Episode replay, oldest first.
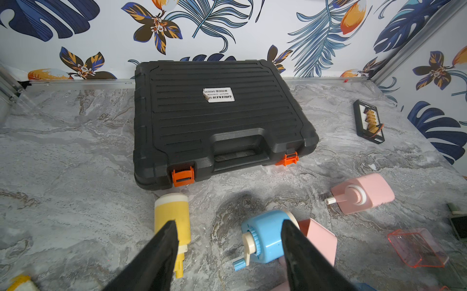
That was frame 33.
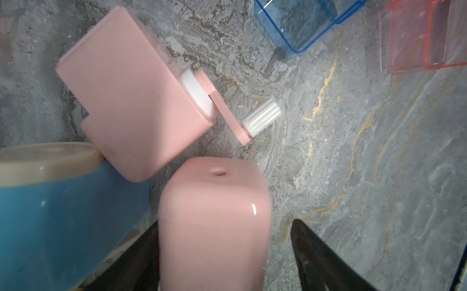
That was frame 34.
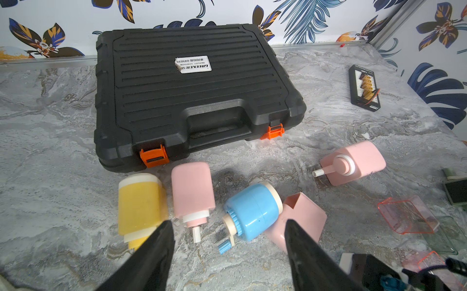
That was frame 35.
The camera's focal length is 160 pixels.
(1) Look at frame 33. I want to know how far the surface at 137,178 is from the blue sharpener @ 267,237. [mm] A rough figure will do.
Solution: 209 mm or so.
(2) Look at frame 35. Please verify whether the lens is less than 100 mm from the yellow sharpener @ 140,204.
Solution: No
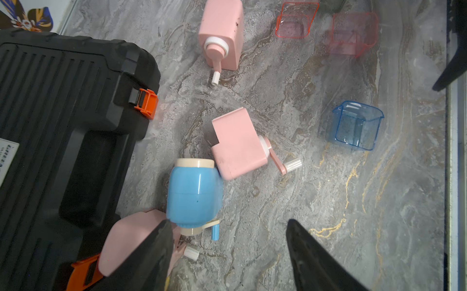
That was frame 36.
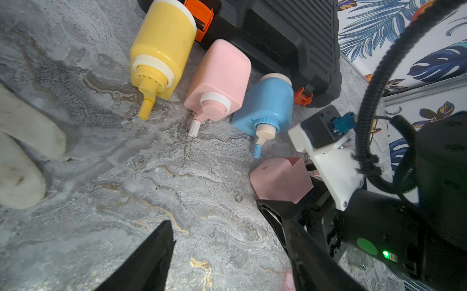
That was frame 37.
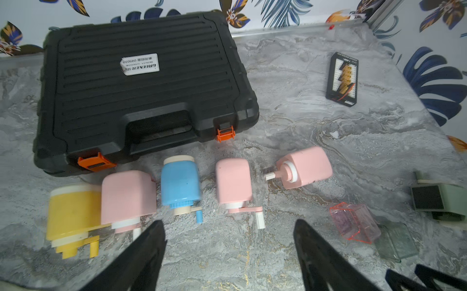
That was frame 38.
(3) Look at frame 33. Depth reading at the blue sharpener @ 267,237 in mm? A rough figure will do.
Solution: The blue sharpener @ 267,237 sits about 225 mm away.
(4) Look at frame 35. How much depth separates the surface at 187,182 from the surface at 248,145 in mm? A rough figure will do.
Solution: I'd say 127 mm.
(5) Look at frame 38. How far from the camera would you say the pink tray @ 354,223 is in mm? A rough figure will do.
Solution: 316 mm from the camera.
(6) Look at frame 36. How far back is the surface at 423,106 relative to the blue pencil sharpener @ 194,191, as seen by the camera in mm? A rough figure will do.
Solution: My estimate is 68 mm.
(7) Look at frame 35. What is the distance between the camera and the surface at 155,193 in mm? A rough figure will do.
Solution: I'd estimate 212 mm.
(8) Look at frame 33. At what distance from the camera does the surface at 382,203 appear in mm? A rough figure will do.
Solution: Looks like 295 mm.
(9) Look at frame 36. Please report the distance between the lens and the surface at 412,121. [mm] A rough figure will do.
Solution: Around 243 mm.
